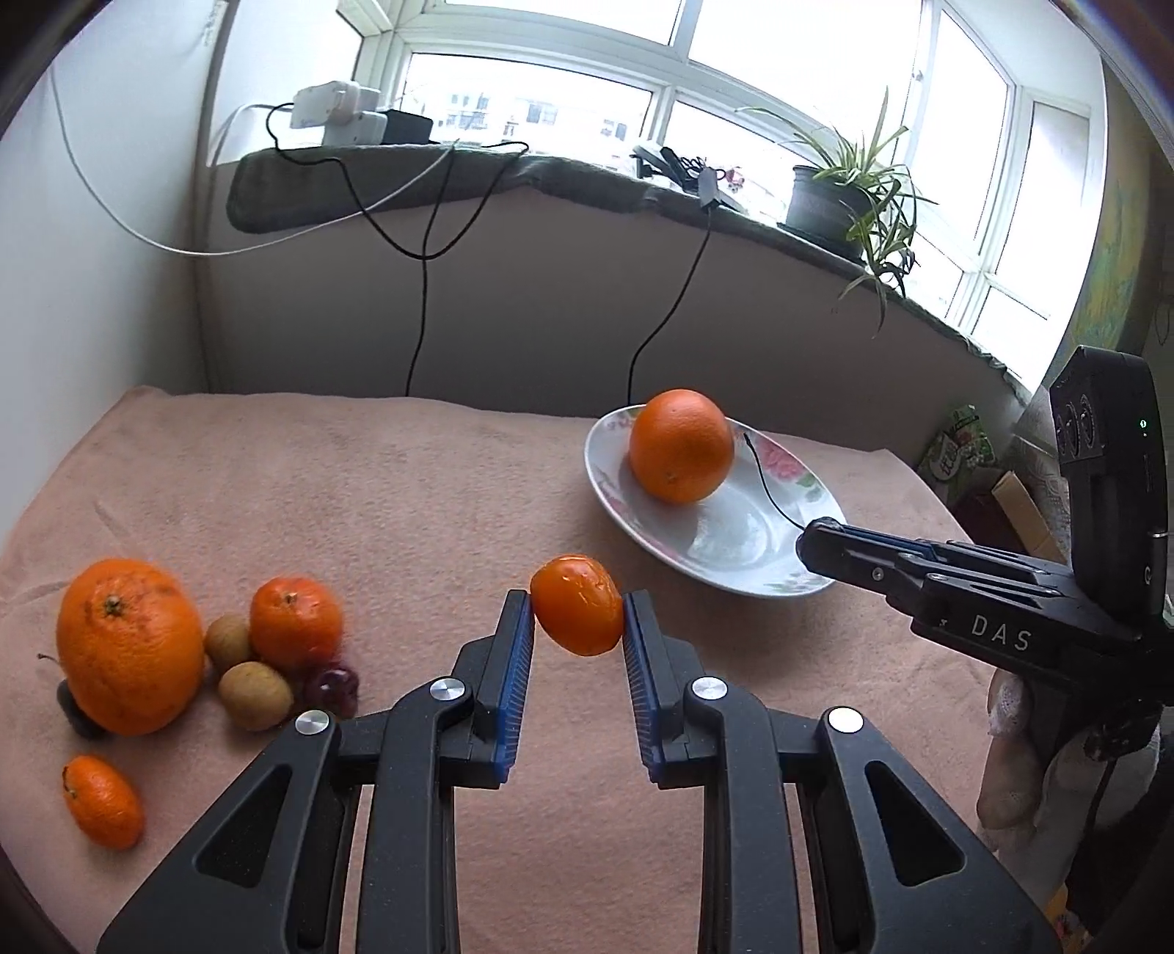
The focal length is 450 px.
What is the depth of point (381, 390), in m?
0.437
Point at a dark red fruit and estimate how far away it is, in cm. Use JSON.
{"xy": [332, 687], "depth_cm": 13.6}
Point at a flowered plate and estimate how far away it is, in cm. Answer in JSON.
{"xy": [742, 544], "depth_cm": 26.7}
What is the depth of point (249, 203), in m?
0.279
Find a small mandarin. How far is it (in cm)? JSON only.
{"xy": [580, 588], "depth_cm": 11.0}
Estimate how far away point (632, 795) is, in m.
0.141
